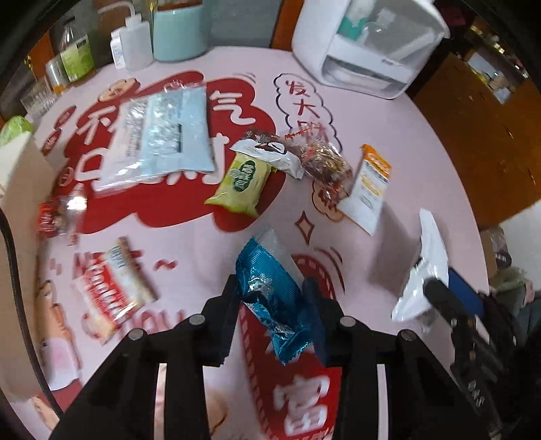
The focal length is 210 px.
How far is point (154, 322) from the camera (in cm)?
14.9
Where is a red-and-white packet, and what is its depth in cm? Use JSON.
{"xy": [112, 294], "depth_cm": 13.5}
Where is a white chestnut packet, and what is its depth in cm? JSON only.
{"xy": [270, 152], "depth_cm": 21.3}
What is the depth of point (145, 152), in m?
0.175
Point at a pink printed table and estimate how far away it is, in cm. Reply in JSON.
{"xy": [388, 128], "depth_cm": 31.2}
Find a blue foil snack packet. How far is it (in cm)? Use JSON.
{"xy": [266, 270], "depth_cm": 11.5}
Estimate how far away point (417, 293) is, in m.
0.122
